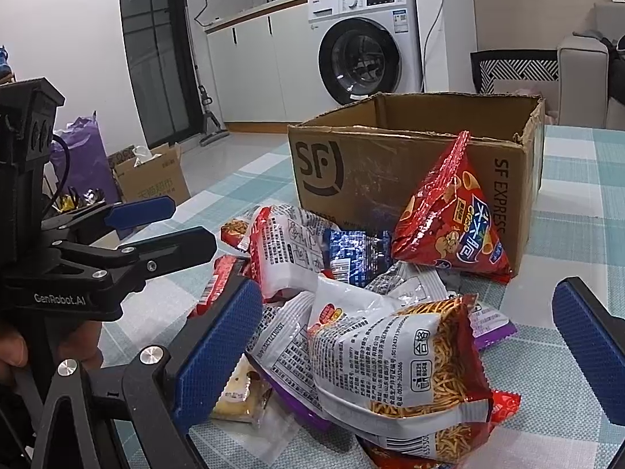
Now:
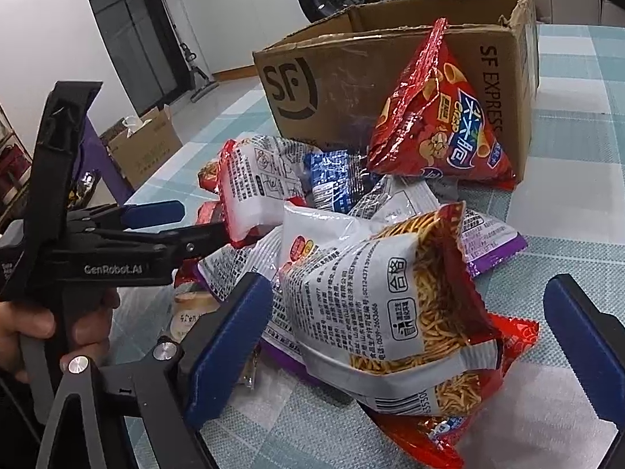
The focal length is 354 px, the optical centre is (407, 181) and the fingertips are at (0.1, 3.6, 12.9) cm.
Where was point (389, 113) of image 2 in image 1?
[413, 210]
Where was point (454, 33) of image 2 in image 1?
[474, 145]
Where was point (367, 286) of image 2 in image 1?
[395, 349]
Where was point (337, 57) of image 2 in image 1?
[368, 148]
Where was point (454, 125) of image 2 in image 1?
[466, 225]
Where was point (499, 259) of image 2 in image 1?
[491, 341]
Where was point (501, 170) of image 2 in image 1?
[500, 265]
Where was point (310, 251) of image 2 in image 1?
[338, 317]
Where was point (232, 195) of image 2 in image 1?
[264, 257]
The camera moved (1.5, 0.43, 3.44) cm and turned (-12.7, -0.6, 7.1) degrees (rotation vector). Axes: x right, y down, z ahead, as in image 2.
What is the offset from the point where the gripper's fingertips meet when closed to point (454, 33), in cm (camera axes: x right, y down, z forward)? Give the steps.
Same point in image 1: (474, 145)
Lens distortion: too large to triangulate
Depth: about 19.7 cm
Right of the camera: about 2.8 cm
Down from the camera: about -8.9 cm
From the fingertips = (right, down, depth) - fingertips = (2.8, -8.9, 19.7) - (0.1, 3.6, 12.9) = (2.7, -12.5, 6.8) cm
Between the fingers? no
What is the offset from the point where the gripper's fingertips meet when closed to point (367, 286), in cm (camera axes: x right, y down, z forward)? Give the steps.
Same point in image 1: (395, 349)
Lens distortion: large, but it mostly cancels out here
Corrected for the turn = (395, 349) rotated by (12.7, 0.6, -7.1) degrees = (414, 261)
Shift in x = 414 - 367 = 47 px
Pixels from centre = 414 - 407 = 7 px
Depth = (focal length * move right - pixels from centre * move ahead) / shift = (354 * 1.5 - 7 * 3.44) / 47 = (531 - 24.08) / 47 = 506.92 / 47 = 10.8 cm
Right of the camera = (x - centre x) * depth / focal length = (367 - 407) * 10.8 / 354 = -1.2 cm
Down from the camera = (y - centre y) * depth / focal length = (286 - 181) * 10.8 / 354 = 3.2 cm
From the fingertips = (right, down, depth) - fingertips = (-1.2, 3.2, 10.8) - (0.1, 3.6, 12.9) = (-1.3, -0.4, -2.1) cm
Between the fingers? yes
